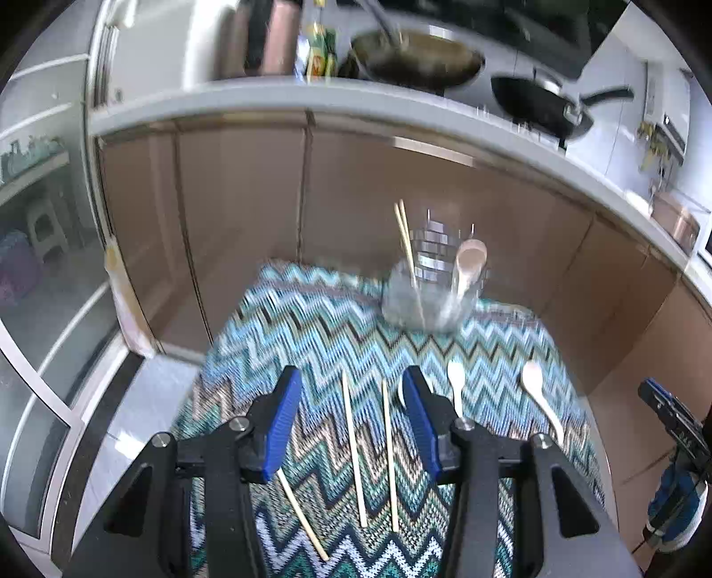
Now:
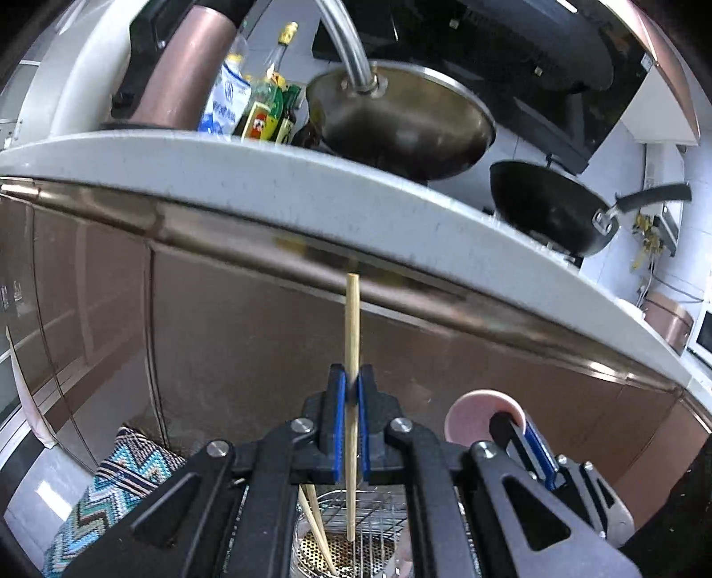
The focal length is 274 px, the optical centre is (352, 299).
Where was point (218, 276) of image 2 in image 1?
[349, 140]
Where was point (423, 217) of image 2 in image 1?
[435, 110]
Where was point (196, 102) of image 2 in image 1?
[290, 58]
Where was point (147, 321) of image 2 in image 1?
[302, 171]
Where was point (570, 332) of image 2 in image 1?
[525, 165]
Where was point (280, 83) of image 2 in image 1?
[322, 31]
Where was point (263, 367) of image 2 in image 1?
[371, 181]
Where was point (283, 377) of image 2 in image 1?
[381, 186]
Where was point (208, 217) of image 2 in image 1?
[343, 116]
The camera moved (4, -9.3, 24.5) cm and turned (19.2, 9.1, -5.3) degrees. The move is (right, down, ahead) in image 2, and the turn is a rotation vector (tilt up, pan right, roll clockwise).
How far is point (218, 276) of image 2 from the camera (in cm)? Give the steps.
Match in image 1: (349, 140)
Lens distortion: too large to triangulate
Depth by eye: about 16.9 cm
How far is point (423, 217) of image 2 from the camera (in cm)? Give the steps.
Match in image 1: (435, 110)
Lens distortion: too large to triangulate
Depth by eye: about 15.0 cm
